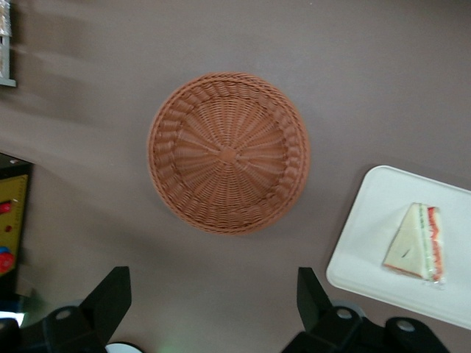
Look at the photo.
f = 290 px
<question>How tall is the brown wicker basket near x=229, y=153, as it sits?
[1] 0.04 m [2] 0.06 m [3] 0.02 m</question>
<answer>2</answer>
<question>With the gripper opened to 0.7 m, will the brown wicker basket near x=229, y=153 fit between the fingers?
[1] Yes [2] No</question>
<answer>1</answer>
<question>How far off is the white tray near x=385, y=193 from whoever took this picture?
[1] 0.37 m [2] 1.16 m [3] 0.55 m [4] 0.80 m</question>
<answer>3</answer>
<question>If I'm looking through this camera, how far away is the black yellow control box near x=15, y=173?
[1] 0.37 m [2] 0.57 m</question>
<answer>2</answer>
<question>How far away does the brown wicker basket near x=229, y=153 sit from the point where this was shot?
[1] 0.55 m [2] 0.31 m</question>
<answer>1</answer>
